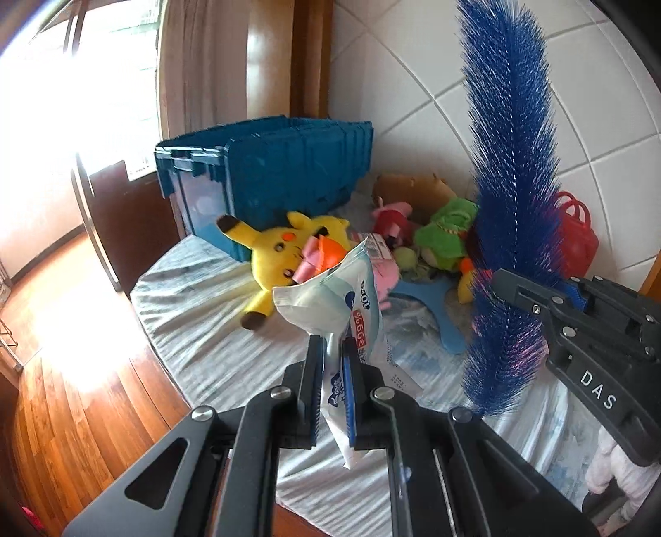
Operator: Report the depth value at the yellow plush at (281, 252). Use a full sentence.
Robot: From the lens, the yellow plush at (281, 252) is about 45.7 centimeters away.
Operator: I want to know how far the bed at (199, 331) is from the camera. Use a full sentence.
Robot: The z-distance from the camera to the bed at (199, 331) is 44.1 centimeters.
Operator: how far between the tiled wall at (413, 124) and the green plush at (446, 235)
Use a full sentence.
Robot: The real-world distance between the tiled wall at (413, 124) and the green plush at (446, 235) is approximately 51.5 centimeters.
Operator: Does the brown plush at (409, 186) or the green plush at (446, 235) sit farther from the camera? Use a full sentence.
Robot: Of the pair the brown plush at (409, 186) and the green plush at (446, 235), the one farther out is the brown plush.
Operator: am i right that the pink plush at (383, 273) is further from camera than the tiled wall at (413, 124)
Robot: no
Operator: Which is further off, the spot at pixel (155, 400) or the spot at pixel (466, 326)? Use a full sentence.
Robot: In terms of distance to the camera, between the spot at pixel (155, 400) and the spot at pixel (466, 326) the larger belongs to the spot at pixel (155, 400).
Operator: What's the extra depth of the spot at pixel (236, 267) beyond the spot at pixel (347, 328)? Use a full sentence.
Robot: Taking the spot at pixel (347, 328) as the reference, the spot at pixel (236, 267) is farther away by 46.4 centimeters.
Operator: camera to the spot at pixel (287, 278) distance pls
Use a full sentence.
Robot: From the lens, the spot at pixel (287, 278) is about 46.3 centimeters away.
